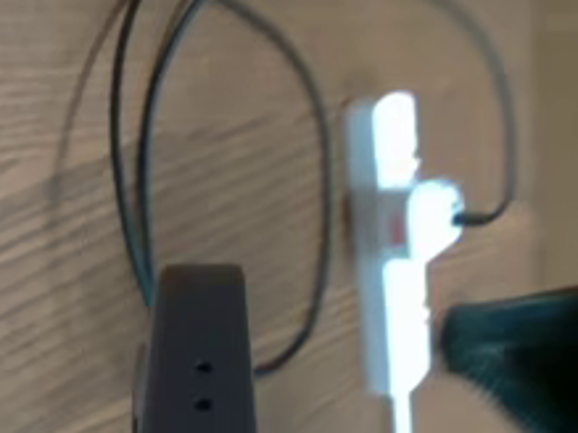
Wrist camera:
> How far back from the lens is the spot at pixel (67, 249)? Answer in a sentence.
The range from the camera to the spot at pixel (67, 249) is 0.367 metres.
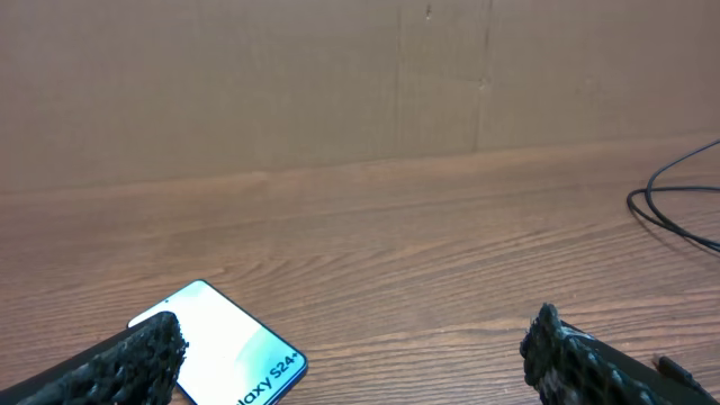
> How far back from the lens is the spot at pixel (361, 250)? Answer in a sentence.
The range from the camera to the spot at pixel (361, 250) is 0.404 metres.
